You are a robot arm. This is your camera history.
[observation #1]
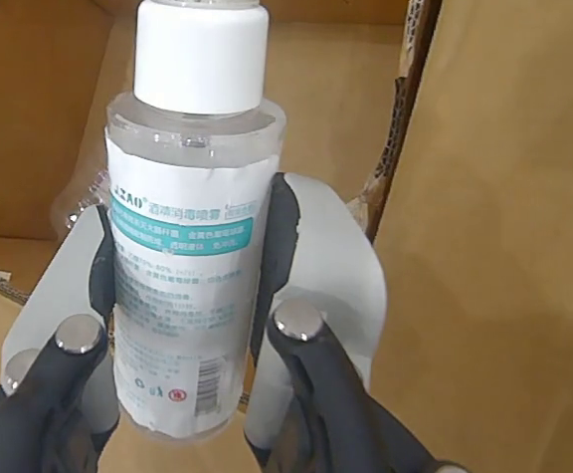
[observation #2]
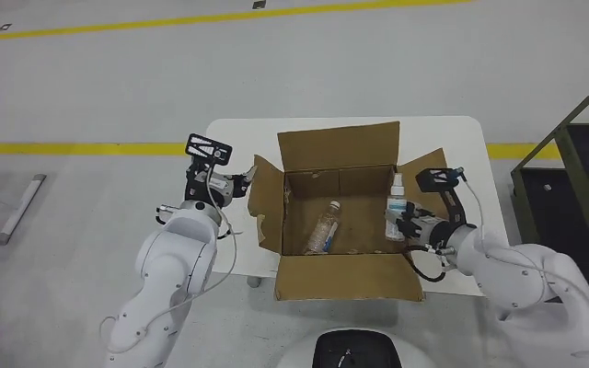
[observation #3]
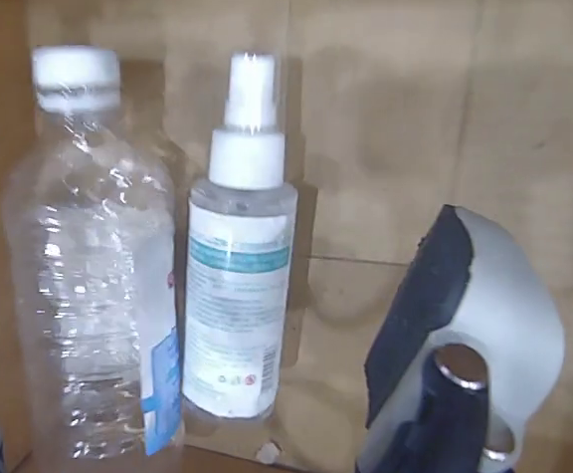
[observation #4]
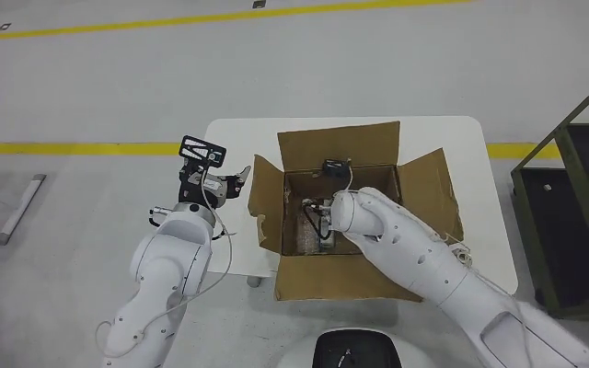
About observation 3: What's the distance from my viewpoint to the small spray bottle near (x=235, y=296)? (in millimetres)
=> 166 mm
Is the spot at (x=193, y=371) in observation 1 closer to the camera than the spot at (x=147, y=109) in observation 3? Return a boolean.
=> true
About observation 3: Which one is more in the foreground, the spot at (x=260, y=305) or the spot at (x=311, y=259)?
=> the spot at (x=260, y=305)
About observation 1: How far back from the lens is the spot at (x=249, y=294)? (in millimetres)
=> 114 mm
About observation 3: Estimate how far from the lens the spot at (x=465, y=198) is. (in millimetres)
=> 181 mm
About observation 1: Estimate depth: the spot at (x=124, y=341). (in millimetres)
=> 115 mm
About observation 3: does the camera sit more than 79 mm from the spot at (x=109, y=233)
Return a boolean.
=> true
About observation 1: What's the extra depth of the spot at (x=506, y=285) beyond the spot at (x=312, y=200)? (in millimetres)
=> 42 mm
